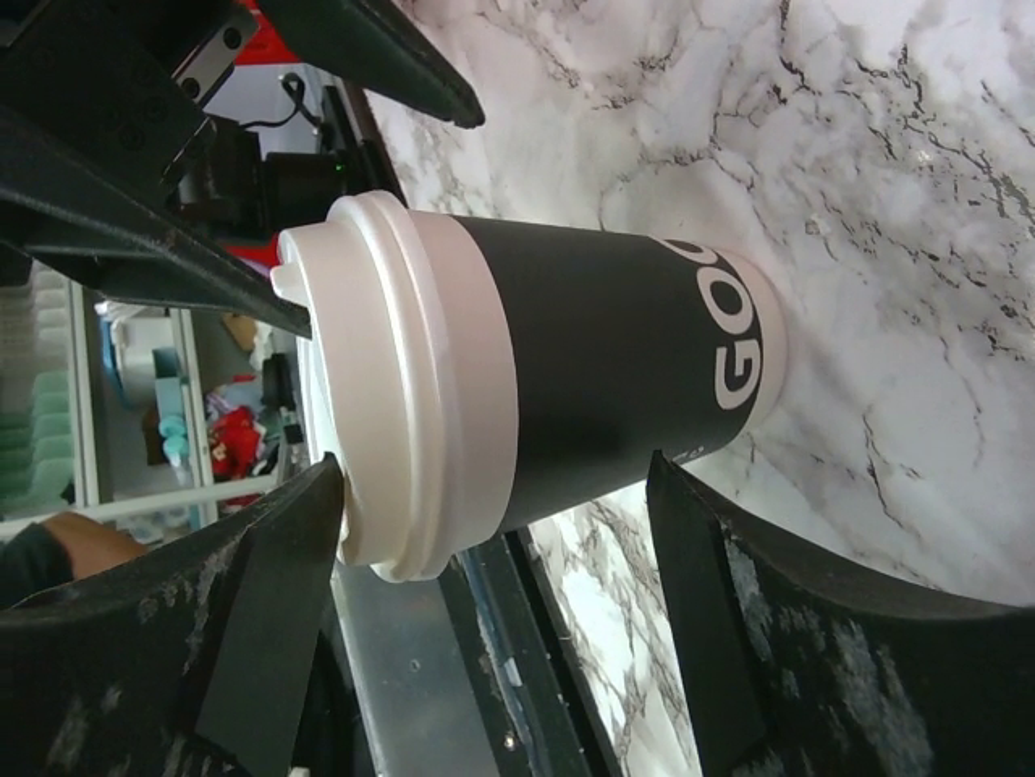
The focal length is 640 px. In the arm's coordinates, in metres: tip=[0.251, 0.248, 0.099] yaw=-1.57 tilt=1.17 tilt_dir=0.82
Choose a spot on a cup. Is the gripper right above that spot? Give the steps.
Cup: pixel (502, 371)
Going straight down, the gripper lands at: (728, 431)
Offset right in the picture ≈ 0.018 m (measured parallel to the ground, though from here the point appears left of the landing spot)
Offset up in the picture ≈ 0.027 m
Picture right, in the arm's axes = (cos(yaw), sin(yaw)) = (cos(-1.57), sin(-1.57)) = (0.001, -1.000)
Picture up, in the arm's axes = (-sin(yaw), cos(yaw)) = (1.000, 0.001)
Move = offset right × picture right + offset up × picture up = 0.018 × (0.001, -1.000) + 0.027 × (1.000, 0.001) = (0.027, -0.018) m
New position = tip + move = (0.251, 0.248) + (0.027, -0.018) = (0.278, 0.230) m
Length of the move = √(0.027² + (-0.018)²) = 0.032 m
Lined up (within 0.02 m)? 0.032 ≥ 0.02, so no
